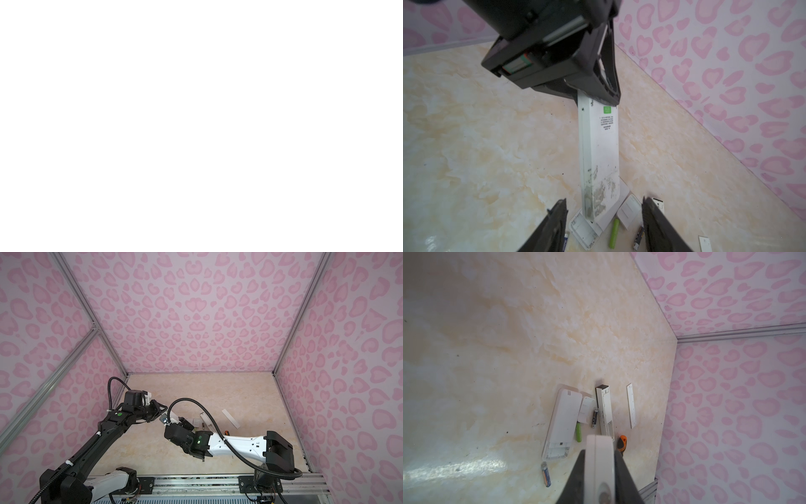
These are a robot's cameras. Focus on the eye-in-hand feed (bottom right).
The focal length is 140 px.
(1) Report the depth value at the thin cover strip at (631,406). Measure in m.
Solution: Estimated at 0.477 m.
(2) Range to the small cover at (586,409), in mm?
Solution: It's about 329 mm away.
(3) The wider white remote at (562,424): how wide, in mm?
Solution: It's about 52 mm across.
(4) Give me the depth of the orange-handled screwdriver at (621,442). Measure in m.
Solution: The depth is 0.424 m.
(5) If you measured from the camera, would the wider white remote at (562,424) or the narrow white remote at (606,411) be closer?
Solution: Going with the wider white remote.
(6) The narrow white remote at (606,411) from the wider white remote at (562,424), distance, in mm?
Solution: ~119 mm
